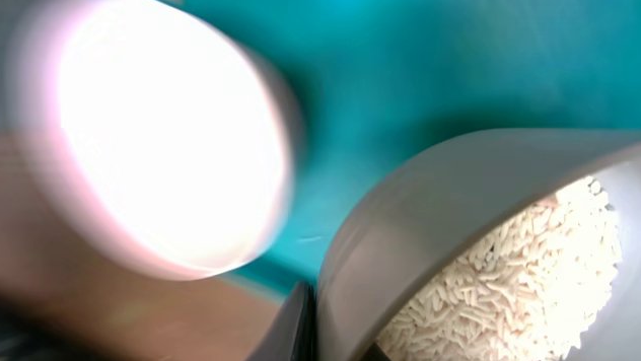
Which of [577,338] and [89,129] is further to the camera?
[89,129]

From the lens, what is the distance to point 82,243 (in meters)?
0.28

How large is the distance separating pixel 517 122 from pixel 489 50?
33mm

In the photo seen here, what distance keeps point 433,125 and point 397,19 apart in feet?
0.16

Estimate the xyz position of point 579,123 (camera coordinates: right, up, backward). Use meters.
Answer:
(0.107, 0.024, -0.136)

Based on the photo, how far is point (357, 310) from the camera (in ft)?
0.21

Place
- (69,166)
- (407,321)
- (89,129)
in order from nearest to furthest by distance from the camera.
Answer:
(407,321) < (89,129) < (69,166)

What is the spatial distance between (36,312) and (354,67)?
41.4 cm

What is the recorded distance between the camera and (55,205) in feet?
0.90

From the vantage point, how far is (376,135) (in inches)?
6.44

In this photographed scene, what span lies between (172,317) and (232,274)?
3.50 inches

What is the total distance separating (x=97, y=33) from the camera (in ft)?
0.45

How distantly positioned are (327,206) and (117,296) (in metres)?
0.23

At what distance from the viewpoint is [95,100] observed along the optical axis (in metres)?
0.16

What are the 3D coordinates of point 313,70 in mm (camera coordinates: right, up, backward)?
(-3, 54, -162)

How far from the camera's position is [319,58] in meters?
0.16

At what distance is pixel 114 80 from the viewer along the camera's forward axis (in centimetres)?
15.2

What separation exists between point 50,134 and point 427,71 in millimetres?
266

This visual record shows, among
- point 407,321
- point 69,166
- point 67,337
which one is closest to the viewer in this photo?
point 407,321

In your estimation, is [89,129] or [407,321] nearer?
[407,321]

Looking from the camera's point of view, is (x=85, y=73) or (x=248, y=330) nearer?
(x=85, y=73)

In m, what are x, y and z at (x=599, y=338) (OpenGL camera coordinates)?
(0.097, -0.055, -0.115)

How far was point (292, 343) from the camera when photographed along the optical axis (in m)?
0.06
